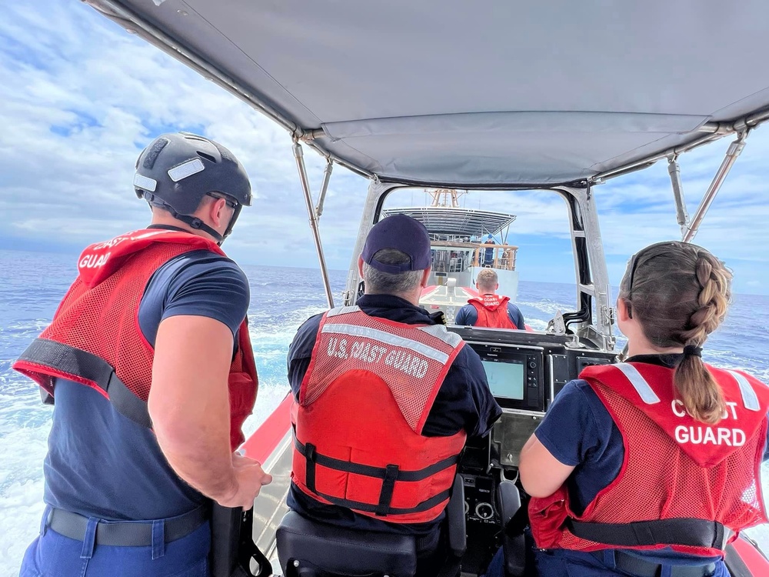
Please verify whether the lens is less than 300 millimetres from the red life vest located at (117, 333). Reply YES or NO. NO
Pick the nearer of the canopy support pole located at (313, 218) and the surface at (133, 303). The surface at (133, 303)
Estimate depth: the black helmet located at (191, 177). 1014 millimetres
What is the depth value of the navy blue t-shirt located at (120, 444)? 882 millimetres
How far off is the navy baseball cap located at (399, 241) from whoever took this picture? 1299 millimetres
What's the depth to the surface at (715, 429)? 908 millimetres
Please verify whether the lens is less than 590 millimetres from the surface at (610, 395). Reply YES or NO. NO
